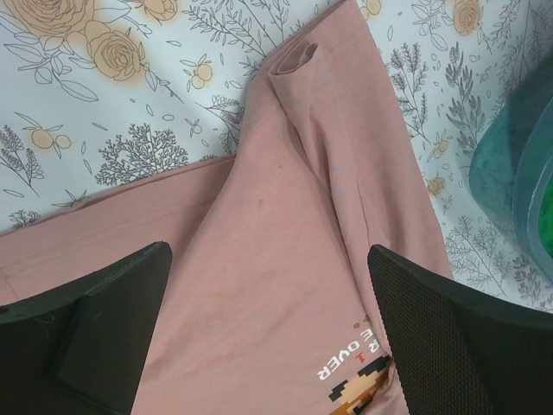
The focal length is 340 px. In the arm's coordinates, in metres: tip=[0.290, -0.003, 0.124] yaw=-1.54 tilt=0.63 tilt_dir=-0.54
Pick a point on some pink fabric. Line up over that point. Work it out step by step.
Pink fabric: at (271, 228)
Spot straight below the gripper: (212, 185)
Error right in the image ≈ 0.046 m
Error up in the image ≈ -0.040 m
Image right, in the arm's axes = (cos(yaw), sin(yaw)) = (cos(-1.54), sin(-1.54)) = (0.031, -1.000)
Image up, in the arm's axes = (-sin(yaw), cos(yaw)) = (1.000, 0.031)
Move = error right × image right + error up × image up = 0.046 × (0.031, -1.000) + (-0.040) × (1.000, 0.031) = (-0.039, -0.047) m
Goal = tip + move = (0.290, -0.003) + (-0.039, -0.047) = (0.251, -0.050) m
Distance to move = √((-0.039)² + (-0.047)²) = 0.061 m
Lined up to begin with (within 0.02 m)? 0.061 ≥ 0.02, so no
